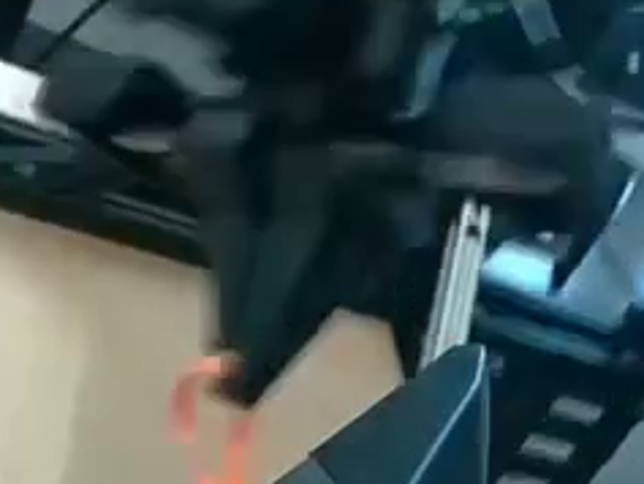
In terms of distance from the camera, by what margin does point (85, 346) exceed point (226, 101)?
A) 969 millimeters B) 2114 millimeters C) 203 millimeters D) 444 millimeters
C
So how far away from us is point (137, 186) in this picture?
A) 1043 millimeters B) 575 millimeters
B
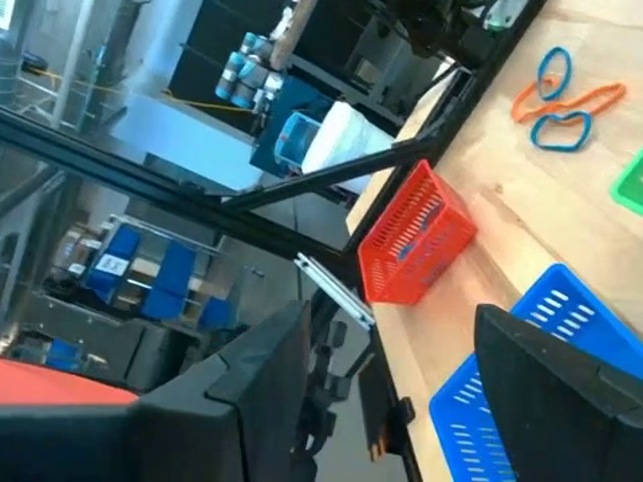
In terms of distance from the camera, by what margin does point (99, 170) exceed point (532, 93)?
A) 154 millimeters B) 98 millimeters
B
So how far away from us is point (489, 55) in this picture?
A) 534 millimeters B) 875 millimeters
A
